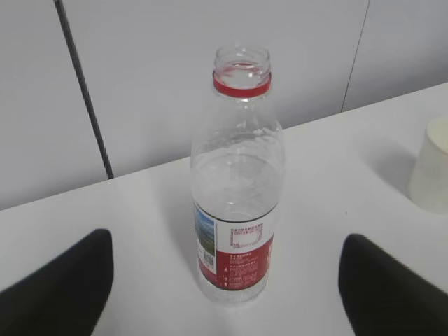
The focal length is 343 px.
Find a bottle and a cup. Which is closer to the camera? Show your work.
Bottle: at (238, 203), depth ≈ 21.5 cm
Cup: at (430, 171), depth ≈ 35.7 cm
Comparison: 21.5 < 35.7
Closer: bottle
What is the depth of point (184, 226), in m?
0.366
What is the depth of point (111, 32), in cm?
34.4
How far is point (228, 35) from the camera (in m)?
0.405
